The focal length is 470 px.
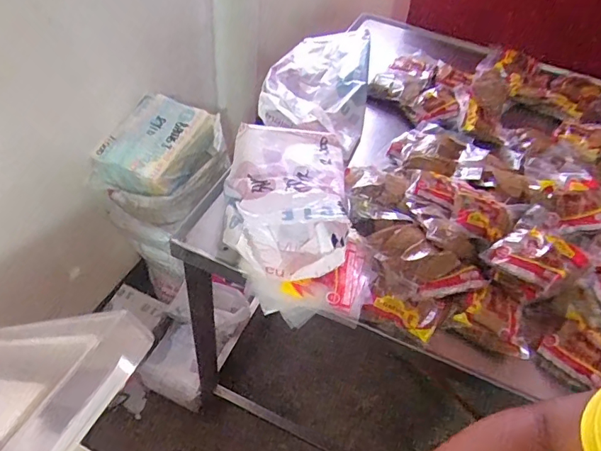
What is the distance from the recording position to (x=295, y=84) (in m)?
1.186

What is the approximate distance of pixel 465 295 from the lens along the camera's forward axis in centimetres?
79.0

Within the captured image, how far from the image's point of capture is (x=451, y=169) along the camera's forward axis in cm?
98.2

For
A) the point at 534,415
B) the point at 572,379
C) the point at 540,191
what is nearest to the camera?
the point at 534,415

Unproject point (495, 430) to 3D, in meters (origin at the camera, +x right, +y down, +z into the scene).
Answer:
(0.184, 0.194, 0.446)

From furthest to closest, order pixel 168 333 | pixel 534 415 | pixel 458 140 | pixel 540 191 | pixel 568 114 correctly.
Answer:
pixel 168 333, pixel 568 114, pixel 458 140, pixel 540 191, pixel 534 415

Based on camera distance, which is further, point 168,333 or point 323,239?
point 168,333

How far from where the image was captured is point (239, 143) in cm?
89.7

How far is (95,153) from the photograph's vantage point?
1.206 meters

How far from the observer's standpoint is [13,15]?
1159 millimetres

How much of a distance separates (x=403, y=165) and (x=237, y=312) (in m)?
0.745

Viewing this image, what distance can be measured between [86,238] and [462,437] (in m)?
1.259

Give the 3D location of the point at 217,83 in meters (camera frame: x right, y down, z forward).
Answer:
(-0.294, -0.501, 1.634)

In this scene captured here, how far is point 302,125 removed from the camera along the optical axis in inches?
43.17

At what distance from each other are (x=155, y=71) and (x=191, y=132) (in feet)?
1.438

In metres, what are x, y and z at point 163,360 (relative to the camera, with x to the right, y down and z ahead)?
(-0.405, 0.399, 1.364)

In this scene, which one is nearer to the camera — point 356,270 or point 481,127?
point 356,270

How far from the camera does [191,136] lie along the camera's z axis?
122.9 cm

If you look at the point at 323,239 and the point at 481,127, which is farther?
the point at 481,127

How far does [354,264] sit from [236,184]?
0.248 meters

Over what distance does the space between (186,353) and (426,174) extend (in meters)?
0.887

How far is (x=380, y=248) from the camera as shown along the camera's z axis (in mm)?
810

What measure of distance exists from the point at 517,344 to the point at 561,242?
198mm
